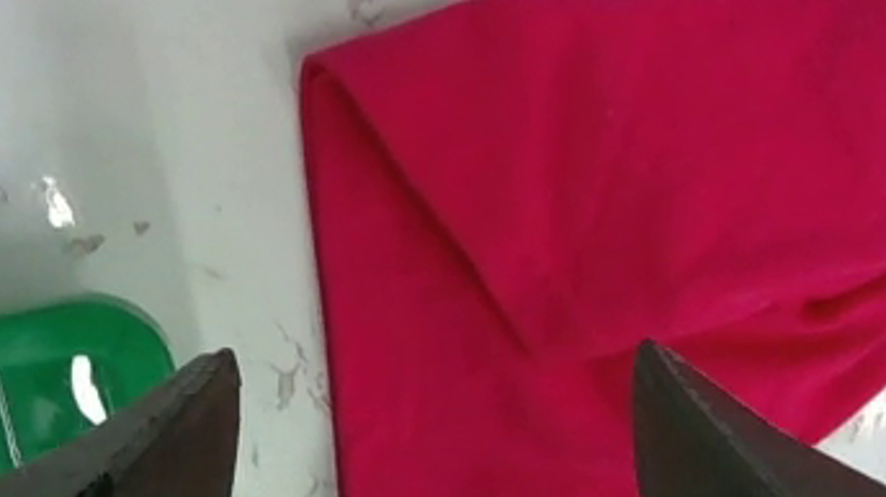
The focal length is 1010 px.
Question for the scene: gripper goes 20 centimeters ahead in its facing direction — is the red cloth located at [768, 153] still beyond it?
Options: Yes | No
No
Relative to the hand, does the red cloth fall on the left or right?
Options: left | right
right
